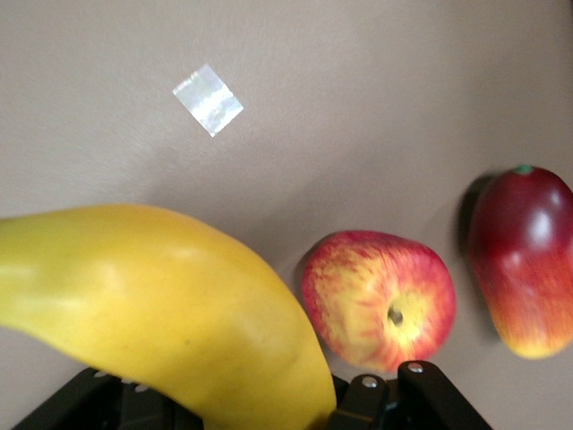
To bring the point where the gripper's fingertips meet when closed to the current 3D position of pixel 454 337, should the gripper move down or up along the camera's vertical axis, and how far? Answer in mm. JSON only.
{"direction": "down", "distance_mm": 22}

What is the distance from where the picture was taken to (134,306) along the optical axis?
77 mm

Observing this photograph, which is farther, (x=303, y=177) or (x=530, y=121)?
(x=530, y=121)

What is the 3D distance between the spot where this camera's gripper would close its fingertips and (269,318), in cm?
8.3

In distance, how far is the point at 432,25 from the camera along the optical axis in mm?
209

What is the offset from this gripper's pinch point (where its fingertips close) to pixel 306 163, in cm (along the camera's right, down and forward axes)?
(2.0, -9.4, 3.8)

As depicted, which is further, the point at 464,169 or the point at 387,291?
the point at 464,169

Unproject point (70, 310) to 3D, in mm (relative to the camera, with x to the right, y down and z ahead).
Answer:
(-48, 20, 75)

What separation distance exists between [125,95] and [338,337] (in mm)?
160

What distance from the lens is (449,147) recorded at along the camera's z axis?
0.22 meters

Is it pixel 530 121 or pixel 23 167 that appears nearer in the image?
pixel 23 167

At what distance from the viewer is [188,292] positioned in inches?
3.18

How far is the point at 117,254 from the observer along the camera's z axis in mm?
78

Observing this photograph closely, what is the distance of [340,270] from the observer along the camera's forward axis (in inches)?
6.50

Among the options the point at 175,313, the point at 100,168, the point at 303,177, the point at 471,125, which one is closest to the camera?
the point at 175,313

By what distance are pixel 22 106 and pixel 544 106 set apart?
1.024ft

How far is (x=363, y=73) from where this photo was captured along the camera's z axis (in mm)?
203

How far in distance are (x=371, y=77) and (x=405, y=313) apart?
0.14 meters

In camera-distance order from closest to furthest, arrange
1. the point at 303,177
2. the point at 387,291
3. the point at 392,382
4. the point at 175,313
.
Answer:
the point at 175,313, the point at 392,382, the point at 387,291, the point at 303,177

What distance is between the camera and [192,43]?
0.587 ft

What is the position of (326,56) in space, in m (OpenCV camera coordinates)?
(0.021, -0.092, 0.196)

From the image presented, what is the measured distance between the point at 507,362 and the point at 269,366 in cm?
25.3

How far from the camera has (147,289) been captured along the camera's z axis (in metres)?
0.08

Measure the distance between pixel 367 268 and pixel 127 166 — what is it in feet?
0.43

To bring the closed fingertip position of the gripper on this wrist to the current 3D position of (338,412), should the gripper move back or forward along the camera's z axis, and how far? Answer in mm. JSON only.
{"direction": "back", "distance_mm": 73}

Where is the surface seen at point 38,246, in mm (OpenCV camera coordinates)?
(-56, 6, 77)
